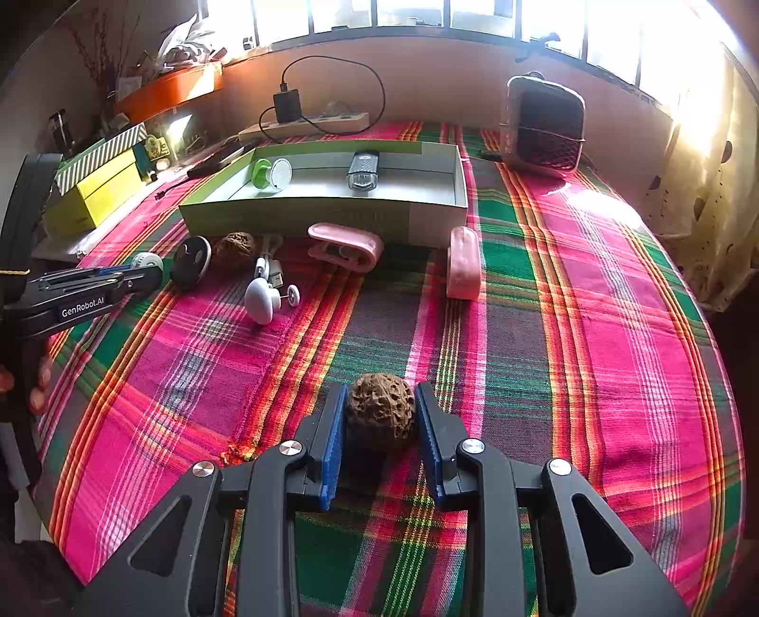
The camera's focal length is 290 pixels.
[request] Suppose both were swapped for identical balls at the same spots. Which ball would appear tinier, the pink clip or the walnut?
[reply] The pink clip
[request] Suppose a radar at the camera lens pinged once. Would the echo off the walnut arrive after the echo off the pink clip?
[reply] No
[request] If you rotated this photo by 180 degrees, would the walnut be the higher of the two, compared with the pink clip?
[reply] Yes
